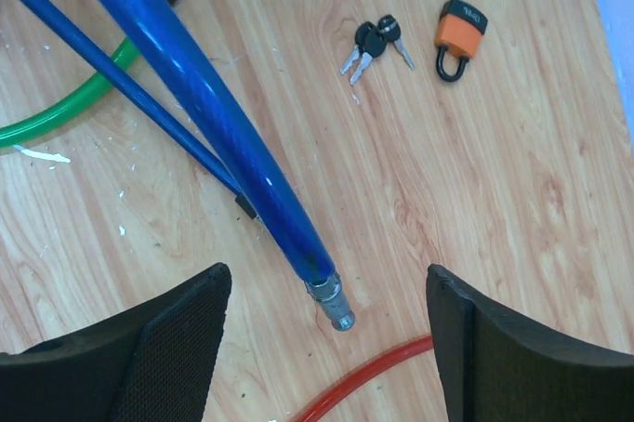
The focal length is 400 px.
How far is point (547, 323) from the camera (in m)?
0.44
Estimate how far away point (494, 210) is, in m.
0.42
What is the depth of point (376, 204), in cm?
36.5
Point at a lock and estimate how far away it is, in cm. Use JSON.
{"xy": [462, 19], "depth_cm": 37.6}
